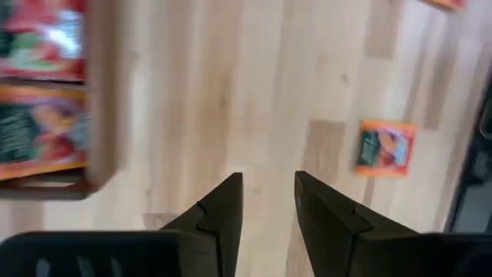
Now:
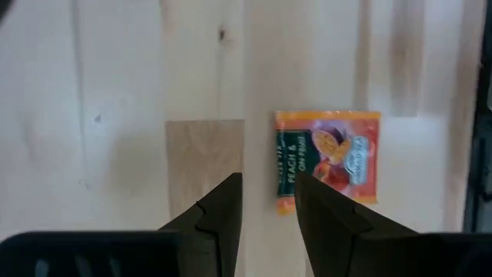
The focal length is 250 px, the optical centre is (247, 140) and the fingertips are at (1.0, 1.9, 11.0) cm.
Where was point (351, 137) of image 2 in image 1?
[399, 138]
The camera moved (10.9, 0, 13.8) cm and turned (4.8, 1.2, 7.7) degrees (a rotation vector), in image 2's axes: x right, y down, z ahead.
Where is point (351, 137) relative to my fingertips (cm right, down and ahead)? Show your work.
In image 1: (399, 138)
Lens distortion: small
Without the rotation = (399, 138) rotated by (-4.8, -1.2, -7.7) degrees = (392, 139)
Parallax in x = 392 - 351 = 41 px
Pixels from centre = 392 - 247 = 145 px
Depth = (focal length × move right - pixels from centre × move ahead) / parallax = (250 × 10.9 - 145 × 13.8) / 41 = (2725 - 2001) / 41 = 724 / 41 = 17.7 cm
Right of the camera = (x - centre x) × depth / focal length = (351 - 247) × 17.7 / 250 = 7.4 cm
Down from the camera = (y - centre y) × depth / focal length = (137 - 140) × 17.7 / 250 = -0.2 cm
From the fingertips = (right, down, depth) - fingertips = (7.4, -0.2, 17.7) - (1.0, 1.9, 11.0) = (6.4, -2.1, 6.7) cm
Between the fingers? no
